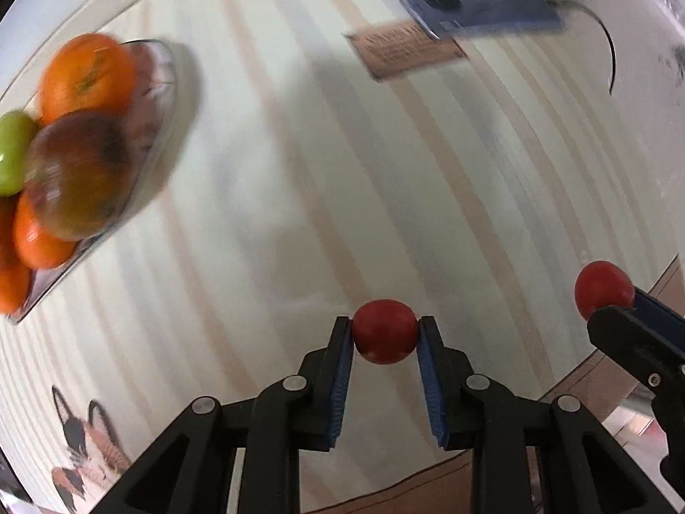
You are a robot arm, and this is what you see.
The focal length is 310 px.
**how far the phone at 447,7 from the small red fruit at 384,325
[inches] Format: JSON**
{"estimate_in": 9.0}

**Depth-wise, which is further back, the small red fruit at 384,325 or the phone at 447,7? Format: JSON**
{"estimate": "phone"}

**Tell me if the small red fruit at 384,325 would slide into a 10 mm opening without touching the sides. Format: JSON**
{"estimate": false}

